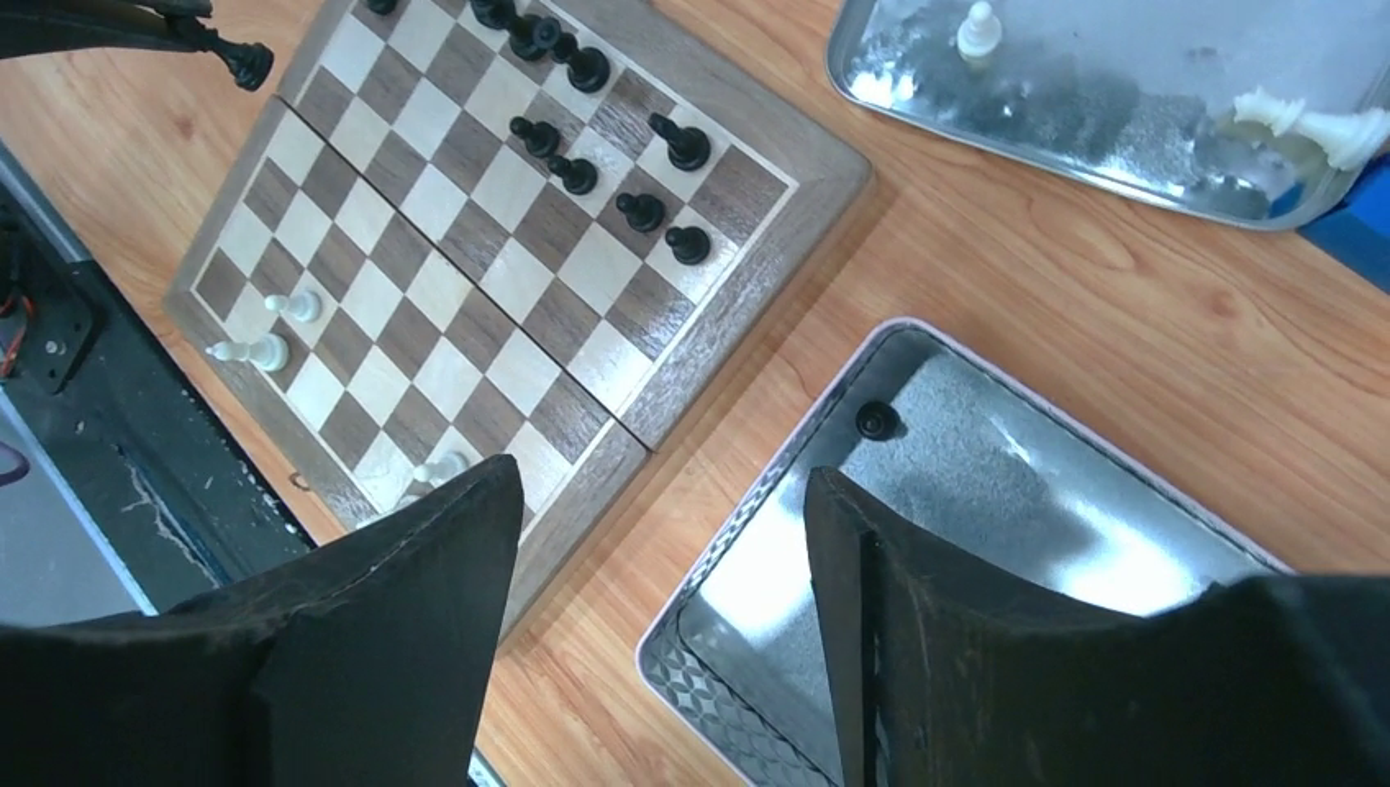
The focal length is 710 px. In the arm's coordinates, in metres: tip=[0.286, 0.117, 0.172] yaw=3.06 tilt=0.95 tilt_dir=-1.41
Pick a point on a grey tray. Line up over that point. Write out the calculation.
Grey tray: pixel (992, 468)
Spot straight below the gripper: (770, 449)
Offset right in the image ≈ 0.077 m
Offset up in the image ≈ -0.009 m
Image right, in the arm's axes = (cos(yaw), sin(yaw)) = (cos(3.06), sin(3.06)) = (-0.997, 0.082)
Image up, in the arm's axes = (-sin(yaw), cos(yaw)) = (-0.082, -0.997)
Move = offset right × image right + offset up × image up = 0.077 × (-0.997, 0.082) + (-0.009) × (-0.082, -0.997) = (-0.076, 0.015) m
Goal = tip + move = (0.286, 0.117) + (-0.076, 0.015) = (0.210, 0.132) m
Length of the move = √((-0.076)² + 0.015²) = 0.077 m
Lined up to begin with (within 0.02 m)? 0.077 ≥ 0.02, so no
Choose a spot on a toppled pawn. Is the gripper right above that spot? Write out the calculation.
Toppled pawn: pixel (645, 212)
Spot straight below the gripper: (770, 449)
Offset right in the image ≈ -0.055 m
Offset up in the image ≈ 0.095 m
Image right, in the arm's axes = (cos(yaw), sin(yaw)) = (cos(3.06), sin(3.06)) = (-0.997, 0.082)
Image up, in the arm's axes = (-sin(yaw), cos(yaw)) = (-0.082, -0.997)
Move = offset right × image right + offset up × image up = -0.055 × (-0.997, 0.082) + 0.095 × (-0.082, -0.997) = (0.047, -0.099) m
Goal = tip + move = (0.286, 0.117) + (0.047, -0.099) = (0.333, 0.018) m
Length of the move = √(0.047² + (-0.099)²) = 0.110 m
Lined up (within 0.02 m)? 0.110 ≥ 0.02, so no
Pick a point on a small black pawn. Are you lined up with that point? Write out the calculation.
Small black pawn: pixel (687, 143)
Spot straight below the gripper: (770, 449)
Offset right in the image ≈ -0.034 m
Offset up in the image ≈ 0.118 m
Image right, in the arm's axes = (cos(yaw), sin(yaw)) = (cos(3.06), sin(3.06)) = (-0.997, 0.082)
Image up, in the arm's axes = (-sin(yaw), cos(yaw)) = (-0.082, -0.997)
Move = offset right × image right + offset up × image up = -0.034 × (-0.997, 0.082) + 0.118 × (-0.082, -0.997) = (0.024, -0.120) m
Goal = tip + move = (0.286, 0.117) + (0.024, -0.120) = (0.310, -0.003) m
Length of the move = √(0.024² + (-0.120)²) = 0.122 m
Lined up (within 0.02 m)? 0.122 ≥ 0.02, so no
